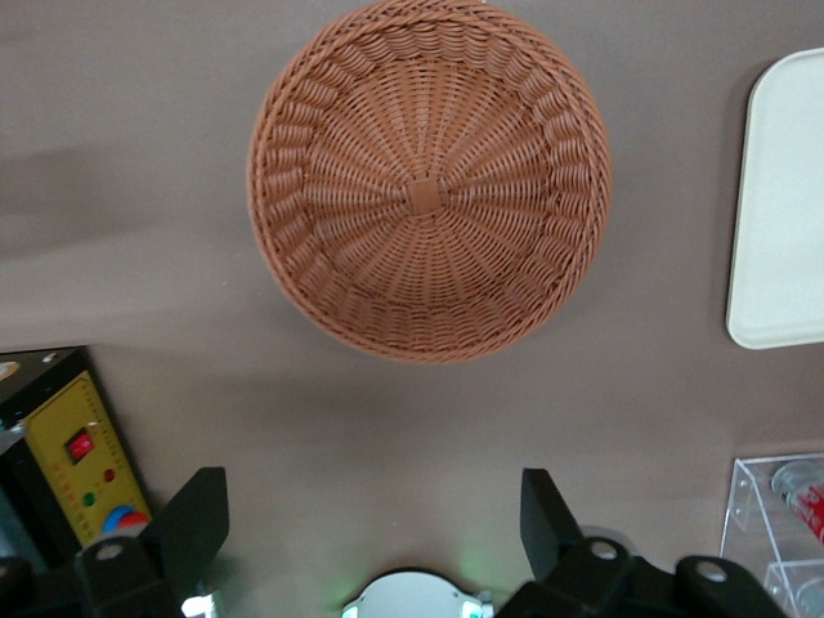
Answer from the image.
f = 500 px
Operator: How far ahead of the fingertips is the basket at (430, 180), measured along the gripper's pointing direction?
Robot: approximately 300 millimetres
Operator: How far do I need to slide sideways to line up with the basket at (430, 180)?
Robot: right by 27 millimetres
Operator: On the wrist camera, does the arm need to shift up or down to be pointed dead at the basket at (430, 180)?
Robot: up
